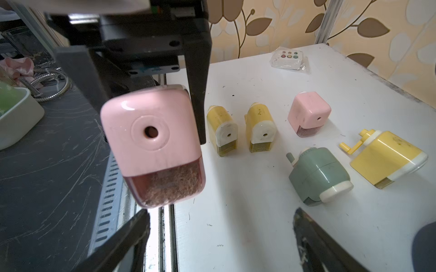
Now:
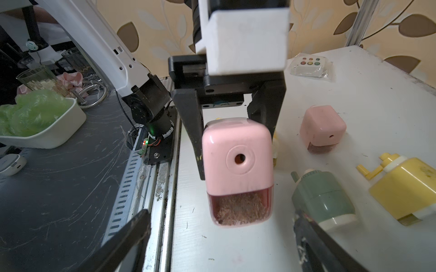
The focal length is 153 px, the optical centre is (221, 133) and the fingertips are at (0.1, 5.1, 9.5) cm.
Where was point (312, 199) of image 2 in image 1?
[313, 173]
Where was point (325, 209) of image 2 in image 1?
[326, 180]
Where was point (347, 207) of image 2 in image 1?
[344, 175]
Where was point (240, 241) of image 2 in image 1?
[247, 223]
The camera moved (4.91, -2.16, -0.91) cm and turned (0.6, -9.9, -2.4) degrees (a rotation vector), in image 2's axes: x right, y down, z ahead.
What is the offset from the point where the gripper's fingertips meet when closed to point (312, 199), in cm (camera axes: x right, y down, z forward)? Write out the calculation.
Same point in image 1: (313, 173)
Lens distortion: small
Corrected for the turn = (313, 173) rotated by (-0.6, 9.9, 2.4) degrees = (352, 185)
Shift in x = 352 - 312 = 40 px
Pixels from centre = 352 - 221 = 131 px
Depth = (focal length * move right - pixels from centre * move ahead) / shift = (153 * 4.91 - 131 * (-0.91)) / 40 = (751.23 - (-119.21)) / 40 = 870.44 / 40 = 21.8 cm
Right of the camera ≈ 13.0 cm
Down from the camera ≈ 8.8 cm
Offset = (right, down, depth) - fingertips = (13.0, 8.8, 21.8) - (0.1, 5.1, 9.5) = (12.9, 3.7, 12.3) cm
Between the fingers? no
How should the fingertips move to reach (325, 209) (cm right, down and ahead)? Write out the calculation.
Same point in image 1: (326, 180)
Lens distortion: small
Corrected for the turn = (326, 180) rotated by (-0.6, 9.9, 2.4) degrees = (369, 195)
Shift in x = 369 - 325 = 44 px
Pixels from centre = 369 - 221 = 148 px
Depth = (focal length * move right - pixels from centre * move ahead) / shift = (153 * 4.91 - 148 * (-0.91)) / 44 = (751.23 - (-134.68)) / 44 = 885.91 / 44 = 20.1 cm
Right of the camera ≈ 13.7 cm
Down from the camera ≈ 9.4 cm
Offset = (right, down, depth) - fingertips = (13.7, 9.4, 20.1) - (0.1, 5.1, 9.5) = (13.6, 4.3, 10.6) cm
Between the fingers? no
